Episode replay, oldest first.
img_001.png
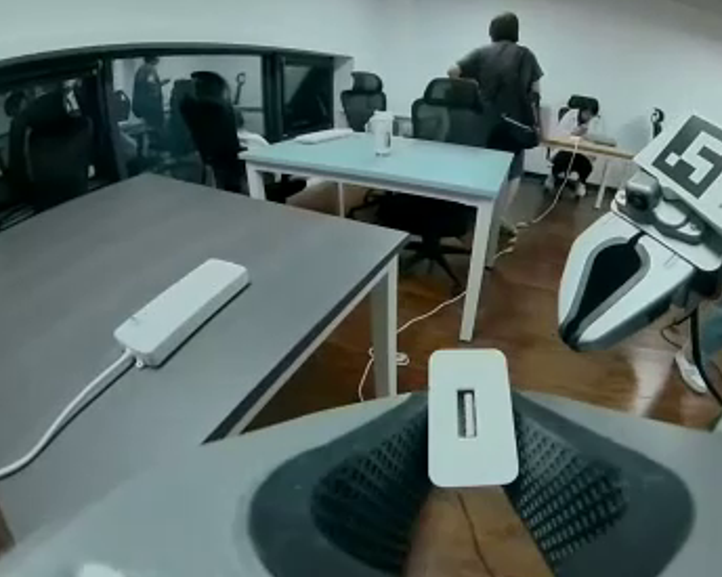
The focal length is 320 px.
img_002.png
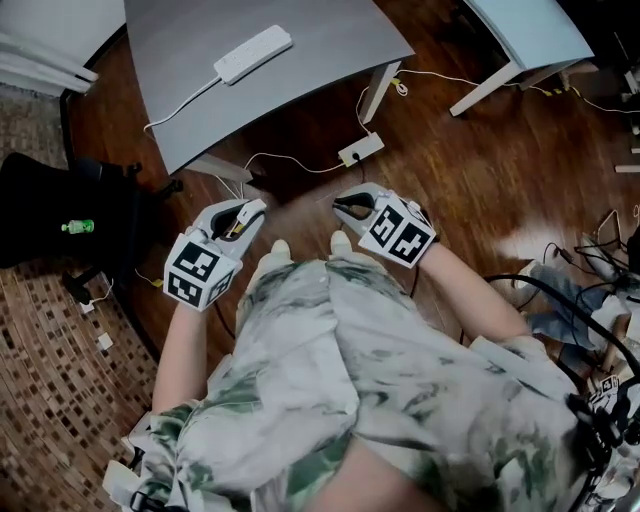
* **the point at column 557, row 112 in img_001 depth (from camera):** 2.7 m
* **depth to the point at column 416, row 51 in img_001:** 3.1 m
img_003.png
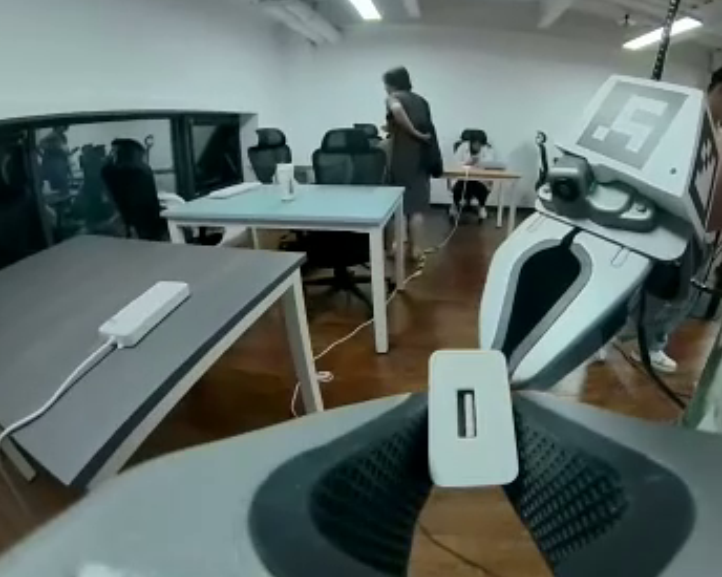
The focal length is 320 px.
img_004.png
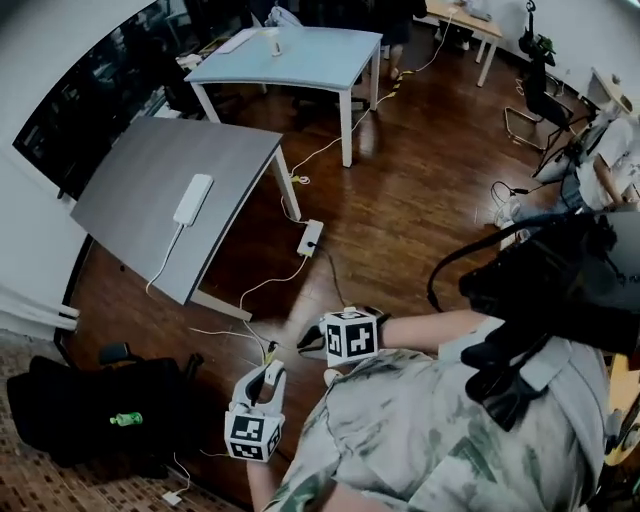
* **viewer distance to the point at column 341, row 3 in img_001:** 2.5 m
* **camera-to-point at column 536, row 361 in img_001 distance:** 1.2 m
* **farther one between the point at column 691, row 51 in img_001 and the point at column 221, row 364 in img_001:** the point at column 691, row 51 in img_001
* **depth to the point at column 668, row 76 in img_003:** 2.3 m
